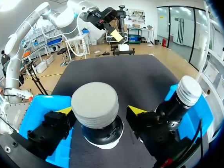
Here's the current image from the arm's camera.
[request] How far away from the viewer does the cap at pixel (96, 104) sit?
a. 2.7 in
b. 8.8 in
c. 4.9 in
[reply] a. 2.7 in
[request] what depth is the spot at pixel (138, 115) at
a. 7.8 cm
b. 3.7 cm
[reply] a. 7.8 cm
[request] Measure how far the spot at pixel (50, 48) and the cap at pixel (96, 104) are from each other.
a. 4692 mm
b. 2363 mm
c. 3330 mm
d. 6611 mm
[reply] a. 4692 mm
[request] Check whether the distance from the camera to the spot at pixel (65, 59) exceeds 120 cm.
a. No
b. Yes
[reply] b. Yes
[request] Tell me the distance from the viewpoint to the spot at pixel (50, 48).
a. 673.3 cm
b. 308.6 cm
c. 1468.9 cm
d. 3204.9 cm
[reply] b. 308.6 cm
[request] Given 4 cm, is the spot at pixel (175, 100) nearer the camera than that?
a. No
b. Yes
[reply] a. No
